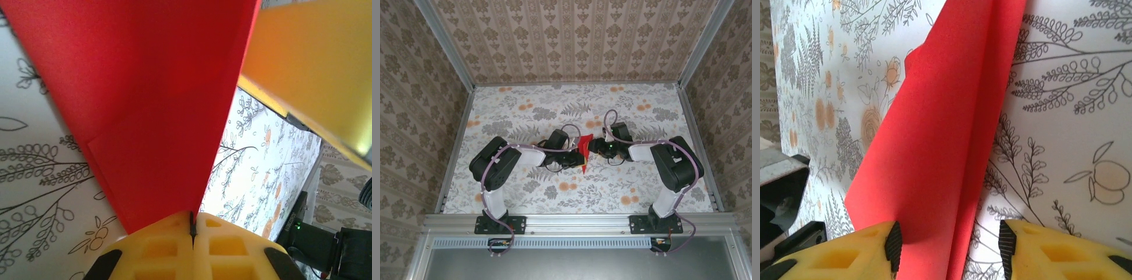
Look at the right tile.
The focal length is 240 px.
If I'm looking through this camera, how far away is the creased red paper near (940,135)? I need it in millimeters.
94 mm
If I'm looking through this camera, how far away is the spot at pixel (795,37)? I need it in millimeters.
366 mm
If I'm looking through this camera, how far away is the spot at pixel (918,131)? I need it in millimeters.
93 mm
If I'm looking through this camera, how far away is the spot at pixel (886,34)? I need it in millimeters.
160 mm
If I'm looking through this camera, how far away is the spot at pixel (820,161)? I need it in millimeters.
310 mm
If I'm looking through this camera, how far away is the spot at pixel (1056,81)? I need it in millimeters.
80 mm
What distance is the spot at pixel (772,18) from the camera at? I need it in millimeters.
505 mm
